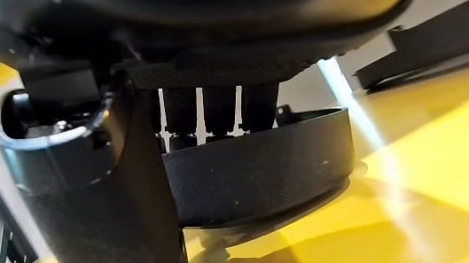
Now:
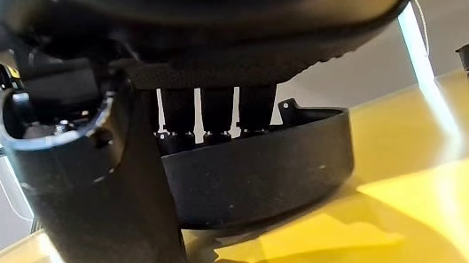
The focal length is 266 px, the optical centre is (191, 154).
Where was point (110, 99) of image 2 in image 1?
on the gripper
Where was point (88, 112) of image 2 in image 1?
on the gripper
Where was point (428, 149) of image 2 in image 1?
hidden
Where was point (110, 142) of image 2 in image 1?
on the gripper
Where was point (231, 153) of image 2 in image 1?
moved
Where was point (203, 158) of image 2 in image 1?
moved
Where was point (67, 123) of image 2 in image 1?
on the gripper
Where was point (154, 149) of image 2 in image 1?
on the gripper
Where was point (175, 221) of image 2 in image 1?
on the gripper
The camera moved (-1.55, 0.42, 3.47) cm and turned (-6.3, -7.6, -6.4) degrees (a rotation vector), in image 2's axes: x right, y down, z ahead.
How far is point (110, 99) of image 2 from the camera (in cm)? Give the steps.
In image 1: it moves with the camera, so can't triangulate
Estimated depth ≈ 5.7 cm
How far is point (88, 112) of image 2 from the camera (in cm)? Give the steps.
In image 1: it moves with the camera, so can't triangulate
Estimated depth ≈ 6.1 cm
